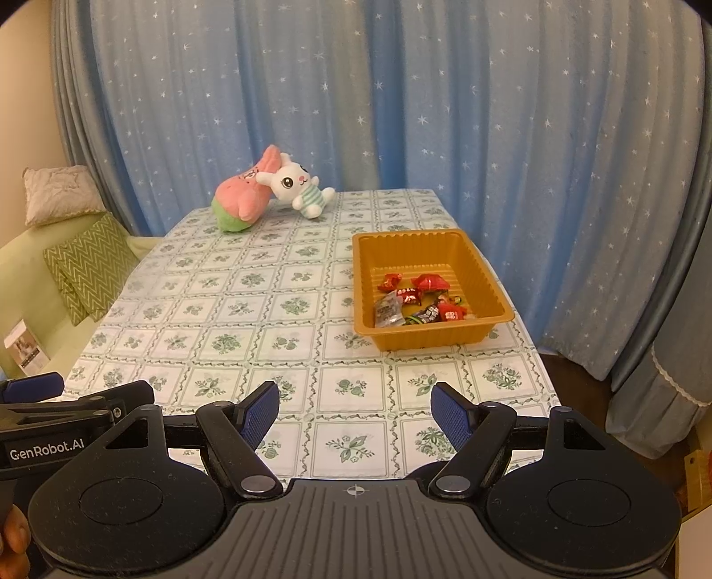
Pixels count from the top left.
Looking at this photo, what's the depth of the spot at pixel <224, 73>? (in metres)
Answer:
0.873 m
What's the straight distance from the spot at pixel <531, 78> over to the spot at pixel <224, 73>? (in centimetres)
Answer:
97.7 cm
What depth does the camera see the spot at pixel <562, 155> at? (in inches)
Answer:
29.6 in
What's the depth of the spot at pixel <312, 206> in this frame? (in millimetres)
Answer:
790 mm
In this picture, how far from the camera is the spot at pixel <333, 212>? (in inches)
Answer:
33.3 in
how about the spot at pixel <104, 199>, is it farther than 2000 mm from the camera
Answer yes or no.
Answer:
no
